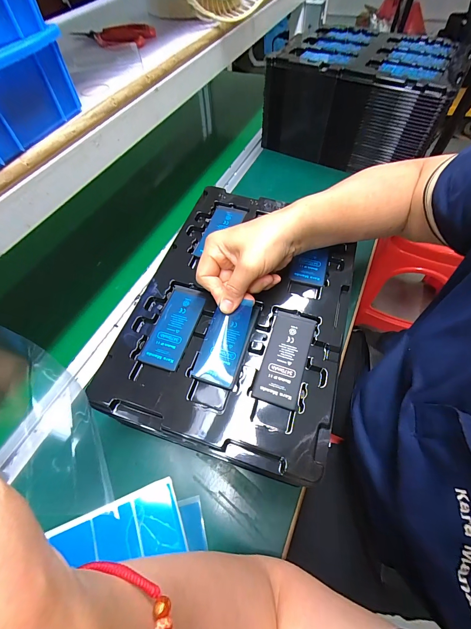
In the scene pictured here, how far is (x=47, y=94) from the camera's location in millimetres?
257

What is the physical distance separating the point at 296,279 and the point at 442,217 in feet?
0.509

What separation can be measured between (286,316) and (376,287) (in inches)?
32.07

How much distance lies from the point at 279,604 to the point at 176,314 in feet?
0.860

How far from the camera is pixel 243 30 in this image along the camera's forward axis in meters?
0.484

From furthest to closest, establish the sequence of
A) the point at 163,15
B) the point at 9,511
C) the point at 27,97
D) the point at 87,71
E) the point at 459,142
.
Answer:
the point at 459,142 > the point at 163,15 > the point at 87,71 > the point at 27,97 > the point at 9,511

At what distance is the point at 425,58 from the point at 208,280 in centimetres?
59.9

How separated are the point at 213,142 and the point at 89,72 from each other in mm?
834

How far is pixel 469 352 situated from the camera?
226mm

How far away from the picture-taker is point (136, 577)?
0.436 feet

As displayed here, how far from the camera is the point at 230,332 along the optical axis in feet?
1.002

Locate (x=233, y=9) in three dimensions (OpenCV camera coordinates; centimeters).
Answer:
(-0.3, -50.0, 46.0)

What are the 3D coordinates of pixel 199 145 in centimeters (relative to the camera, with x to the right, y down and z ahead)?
(-13.8, -65.2, 108.3)

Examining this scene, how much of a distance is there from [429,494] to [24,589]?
0.256m

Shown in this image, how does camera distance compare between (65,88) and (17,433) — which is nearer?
(65,88)

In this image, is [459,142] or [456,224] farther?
[459,142]

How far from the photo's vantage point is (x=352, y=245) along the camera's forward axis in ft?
1.172

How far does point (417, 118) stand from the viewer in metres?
0.477

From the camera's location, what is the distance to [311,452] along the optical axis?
0.237 meters

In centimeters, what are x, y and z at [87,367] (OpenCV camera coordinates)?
(-21.0, 7.6, 40.0)

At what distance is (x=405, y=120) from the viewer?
0.488m

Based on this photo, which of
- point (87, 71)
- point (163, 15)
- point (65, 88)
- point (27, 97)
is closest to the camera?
point (27, 97)

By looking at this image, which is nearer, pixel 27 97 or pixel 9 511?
pixel 9 511
